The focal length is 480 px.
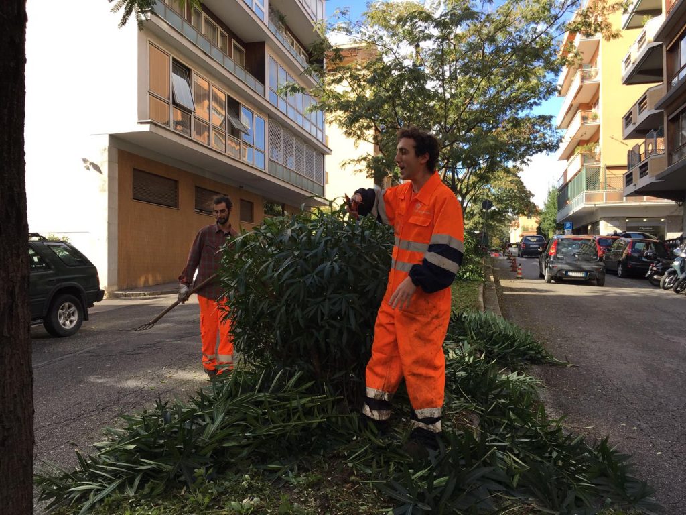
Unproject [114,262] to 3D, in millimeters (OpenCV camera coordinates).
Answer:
(-6566, 144, 13844)

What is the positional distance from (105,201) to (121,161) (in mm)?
1394

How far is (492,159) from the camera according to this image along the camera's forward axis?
1216cm

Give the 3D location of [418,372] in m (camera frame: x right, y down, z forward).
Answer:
(0.41, 0.63, 2.64)

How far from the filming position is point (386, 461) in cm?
258

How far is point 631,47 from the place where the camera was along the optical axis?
25.7m

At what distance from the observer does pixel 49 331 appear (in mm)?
7301

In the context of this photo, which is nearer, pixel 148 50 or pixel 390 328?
pixel 390 328

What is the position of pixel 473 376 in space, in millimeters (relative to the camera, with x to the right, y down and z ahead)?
(1001, 913, 3705)

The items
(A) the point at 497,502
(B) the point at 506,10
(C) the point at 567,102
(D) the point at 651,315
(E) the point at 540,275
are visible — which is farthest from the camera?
(C) the point at 567,102

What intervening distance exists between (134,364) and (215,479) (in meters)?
3.64

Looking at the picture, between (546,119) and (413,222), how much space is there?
12.8 meters

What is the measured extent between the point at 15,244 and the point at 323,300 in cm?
163

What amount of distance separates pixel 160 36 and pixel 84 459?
14801 mm

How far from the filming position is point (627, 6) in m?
10.8

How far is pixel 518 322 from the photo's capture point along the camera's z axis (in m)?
8.25

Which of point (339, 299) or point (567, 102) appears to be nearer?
point (339, 299)

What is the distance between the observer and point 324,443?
8.84 feet

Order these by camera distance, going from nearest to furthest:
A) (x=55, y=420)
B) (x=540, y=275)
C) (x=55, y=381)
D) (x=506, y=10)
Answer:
(x=55, y=420), (x=55, y=381), (x=506, y=10), (x=540, y=275)

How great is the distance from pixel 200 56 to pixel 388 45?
734 cm

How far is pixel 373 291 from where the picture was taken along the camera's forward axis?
2.90 meters

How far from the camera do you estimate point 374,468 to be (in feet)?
8.00

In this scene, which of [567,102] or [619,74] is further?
[567,102]
